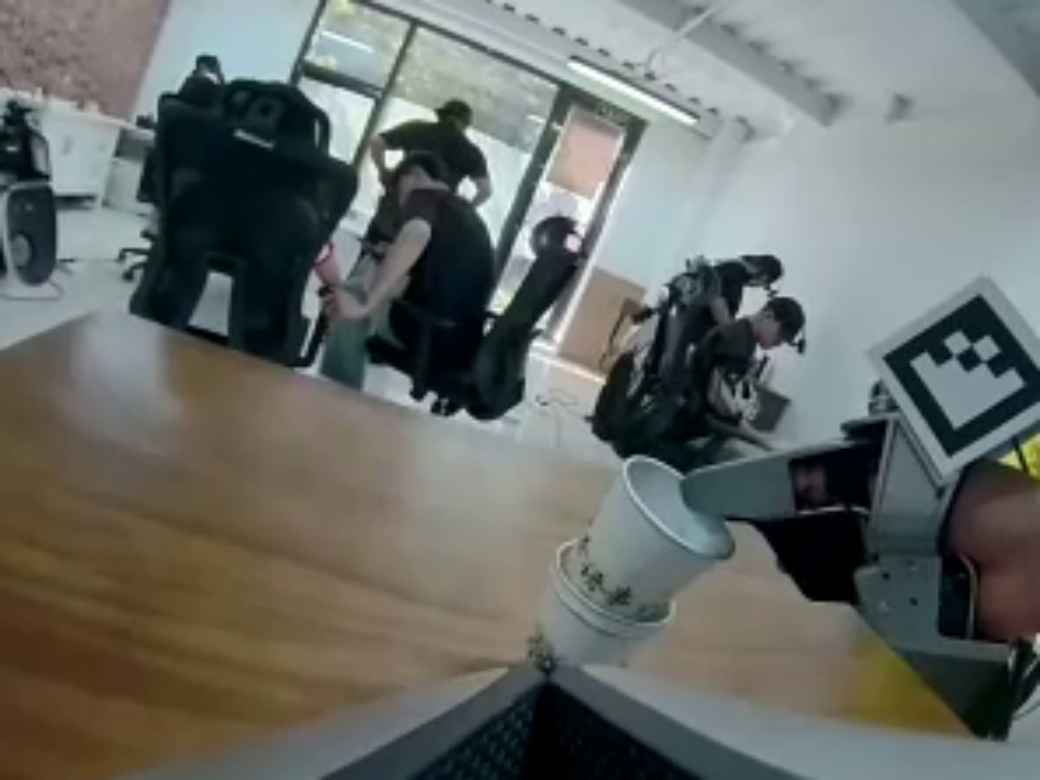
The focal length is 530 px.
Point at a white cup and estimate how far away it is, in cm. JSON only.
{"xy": [649, 547], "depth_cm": 24.4}
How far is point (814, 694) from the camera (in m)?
0.416
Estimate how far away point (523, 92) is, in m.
5.023
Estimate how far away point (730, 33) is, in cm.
336.4
